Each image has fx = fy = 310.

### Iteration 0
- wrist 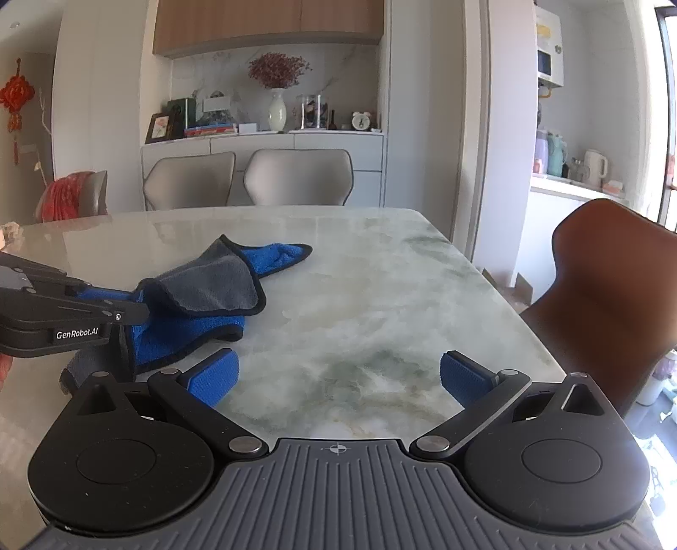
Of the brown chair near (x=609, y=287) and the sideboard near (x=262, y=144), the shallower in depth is the brown chair.
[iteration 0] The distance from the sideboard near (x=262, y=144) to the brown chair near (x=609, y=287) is 145.1 cm.

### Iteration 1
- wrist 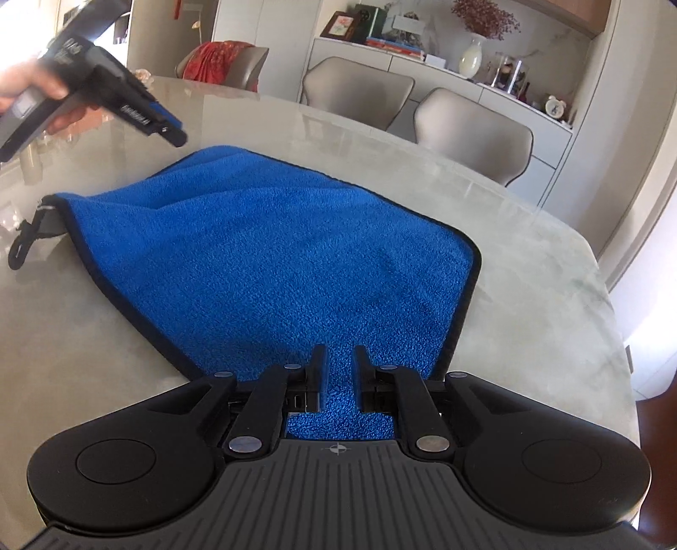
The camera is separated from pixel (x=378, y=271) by 25.1 cm.
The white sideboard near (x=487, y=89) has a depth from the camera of 102.3 cm.
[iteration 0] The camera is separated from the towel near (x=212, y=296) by 29.9 cm.

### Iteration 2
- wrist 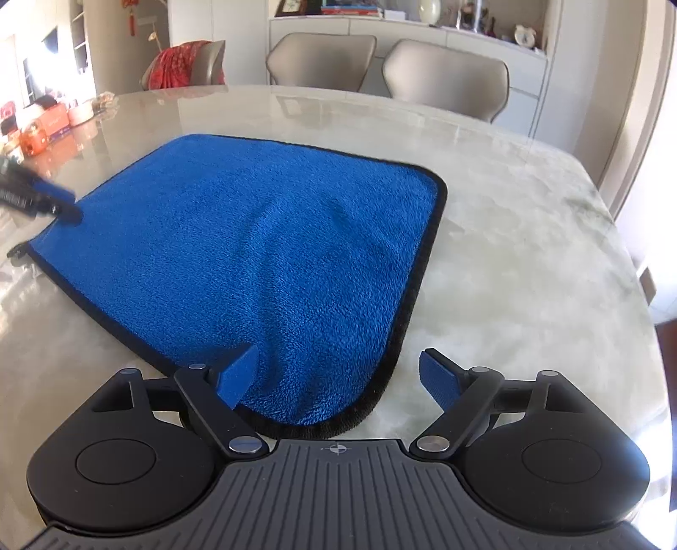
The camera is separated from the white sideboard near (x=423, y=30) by 94.7 cm.

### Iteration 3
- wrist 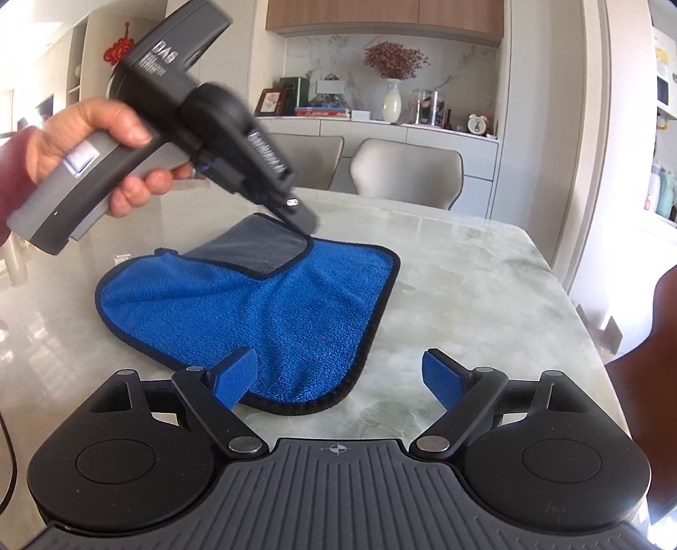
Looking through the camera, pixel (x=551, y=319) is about 29.5 cm away.
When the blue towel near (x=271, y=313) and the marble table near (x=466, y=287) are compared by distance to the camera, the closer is the blue towel.
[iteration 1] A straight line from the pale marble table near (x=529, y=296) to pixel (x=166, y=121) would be 39.6 cm long.
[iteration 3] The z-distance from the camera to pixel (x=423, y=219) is 59.2 cm.
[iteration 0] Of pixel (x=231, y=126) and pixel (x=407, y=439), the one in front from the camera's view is pixel (x=407, y=439).
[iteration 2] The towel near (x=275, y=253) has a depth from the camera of 21.3 cm.
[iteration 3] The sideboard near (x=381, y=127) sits 132.2 cm from the camera.
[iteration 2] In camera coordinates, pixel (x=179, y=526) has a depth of 3.3 cm.
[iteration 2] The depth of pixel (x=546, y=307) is 19.5 cm.
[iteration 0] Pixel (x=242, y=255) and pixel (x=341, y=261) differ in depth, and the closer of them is pixel (x=242, y=255).
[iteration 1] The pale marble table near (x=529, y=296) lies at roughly 29.0 cm from the camera.
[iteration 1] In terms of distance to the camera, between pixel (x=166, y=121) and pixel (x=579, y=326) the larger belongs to pixel (x=579, y=326).
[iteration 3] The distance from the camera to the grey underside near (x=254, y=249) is 37.3 cm.
